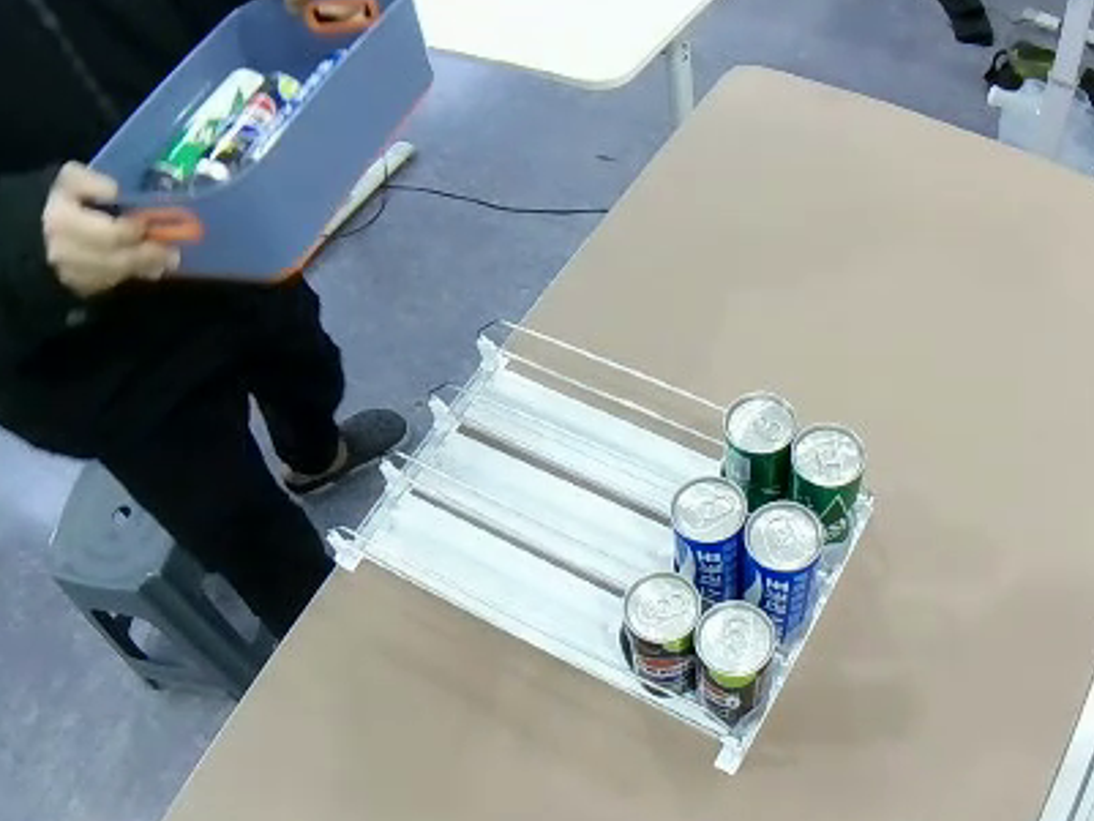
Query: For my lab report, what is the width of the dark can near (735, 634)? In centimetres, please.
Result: 4.5 cm
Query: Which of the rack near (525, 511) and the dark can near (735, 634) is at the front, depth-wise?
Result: the dark can
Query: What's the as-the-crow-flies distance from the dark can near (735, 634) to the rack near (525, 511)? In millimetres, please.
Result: 264 mm
